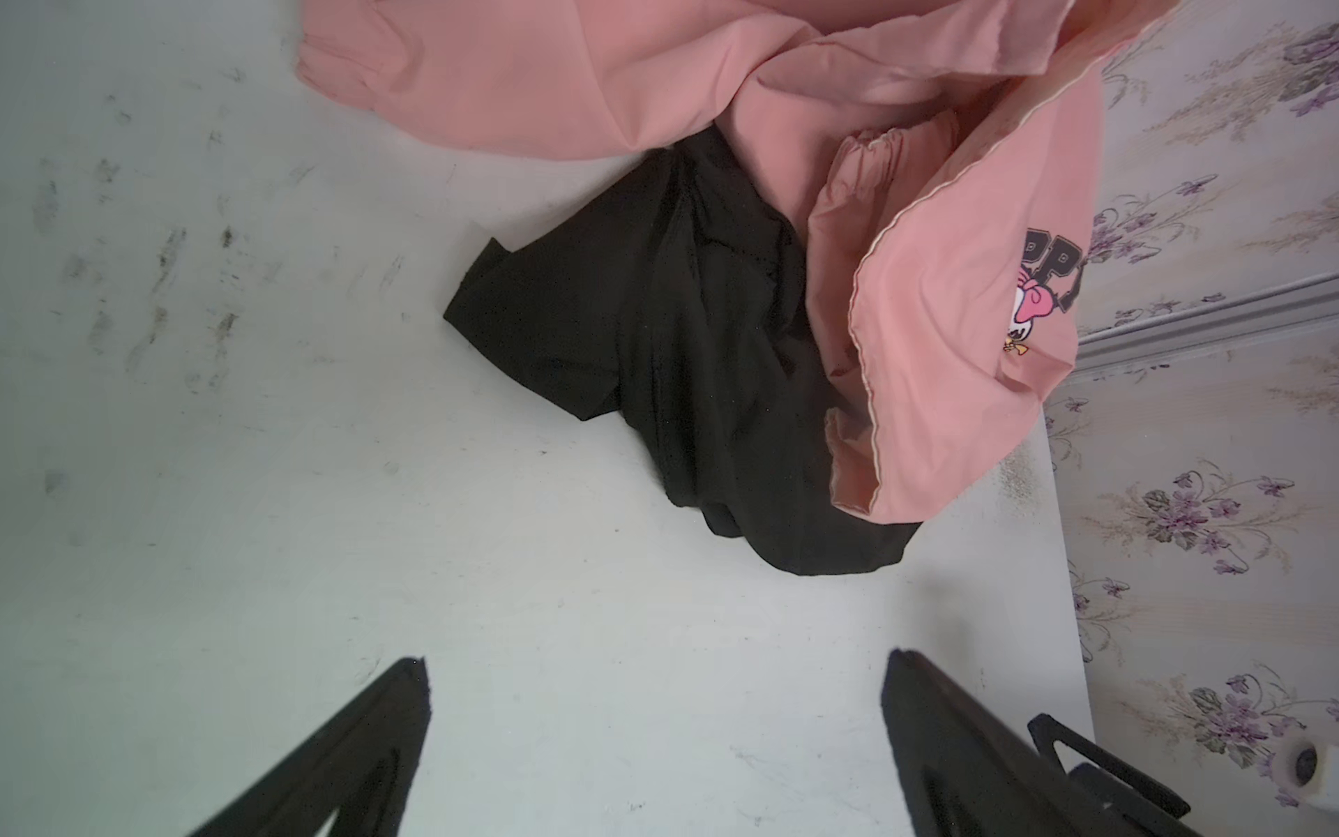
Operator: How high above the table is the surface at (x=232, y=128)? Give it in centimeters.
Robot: 0.0
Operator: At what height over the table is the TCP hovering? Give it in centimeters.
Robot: 10.7
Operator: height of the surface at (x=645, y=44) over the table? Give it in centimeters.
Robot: 3.9
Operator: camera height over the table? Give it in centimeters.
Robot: 19.1
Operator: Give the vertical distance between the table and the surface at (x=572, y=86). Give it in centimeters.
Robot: 4.4
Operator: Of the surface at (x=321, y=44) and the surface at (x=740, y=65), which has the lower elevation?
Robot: surface at (x=321, y=44)
